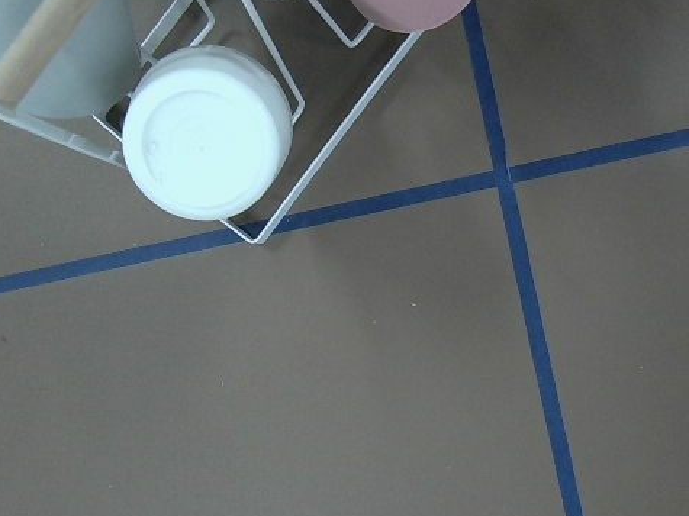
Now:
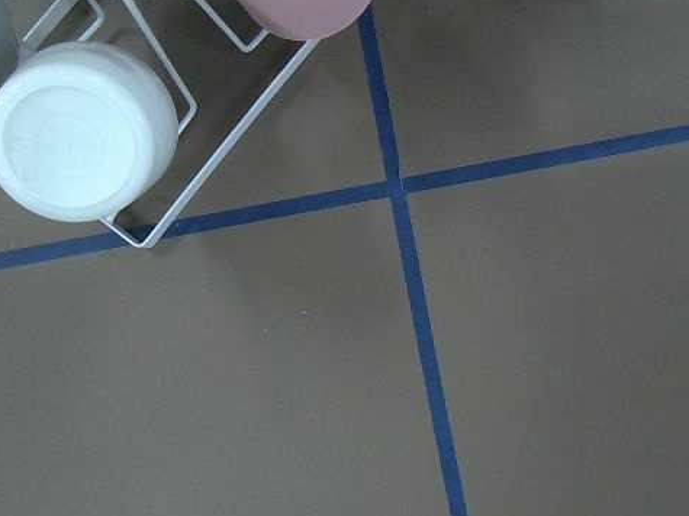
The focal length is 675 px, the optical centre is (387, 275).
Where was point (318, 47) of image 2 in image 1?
[421, 38]
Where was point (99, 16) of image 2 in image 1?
[210, 20]
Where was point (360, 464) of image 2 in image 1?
[471, 456]
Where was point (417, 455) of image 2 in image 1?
[528, 448]
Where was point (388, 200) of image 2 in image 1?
[495, 190]
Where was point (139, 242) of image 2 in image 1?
[253, 238]
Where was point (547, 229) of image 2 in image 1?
[663, 216]
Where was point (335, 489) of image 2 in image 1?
[446, 480]
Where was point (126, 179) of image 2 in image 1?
[254, 177]
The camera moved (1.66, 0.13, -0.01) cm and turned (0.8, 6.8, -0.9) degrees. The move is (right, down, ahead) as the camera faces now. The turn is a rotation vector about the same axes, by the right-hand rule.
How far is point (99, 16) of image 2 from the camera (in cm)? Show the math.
In image 1: (210, 20)
Lens distortion: small
Without the rotation = (210, 20) rotated by (-0.8, -6.8, 0.9) degrees = (127, 18)
Disparity in x = 127 - 99 = 28 px
Pixels from centre = 127 - 387 = -260 px
Depth = (focal length · move right - pixels from centre · move ahead) / disparity = (675 · 1.66 - (-260) · (-0.01)) / 28 = (1120.5 - 2.6) / 28 = 1117.9 / 28 = 39.9 cm
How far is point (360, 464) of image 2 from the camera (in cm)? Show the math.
In image 1: (471, 456)
Lens distortion: small
Without the rotation = (471, 456) rotated by (-0.8, -6.8, 0.9) degrees = (388, 465)
Disparity in x = 388 - 360 = 28 px
Pixels from centre = 388 - 387 = 1 px
Depth = (focal length · move right - pixels from centre · move ahead) / disparity = (675 · 1.66 - 1 · (-0.01)) / 28 = (1120.5 - (-0.01)) / 28 = 1120.51 / 28 = 40.0 cm
